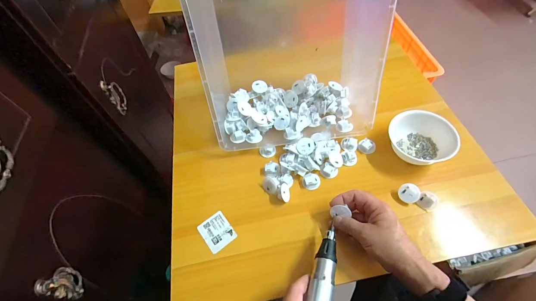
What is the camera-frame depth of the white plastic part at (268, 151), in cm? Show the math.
Edges: (258, 151), (276, 151)
True size parallel to the image plane ~ 3.6 cm
Size in the image = 276 - 258 = 18 px
Focal length ~ 260 px
Depth = focal length * true size / size in the image = 260 * 3.6 / 18 = 52.0 cm
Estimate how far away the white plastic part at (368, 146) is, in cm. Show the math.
Edges: (357, 146), (375, 146)
True size parallel to the image plane ~ 3.6 cm
Size in the image = 375 - 357 = 18 px
Depth = focal length * true size / size in the image = 260 * 3.6 / 18 = 52.0 cm
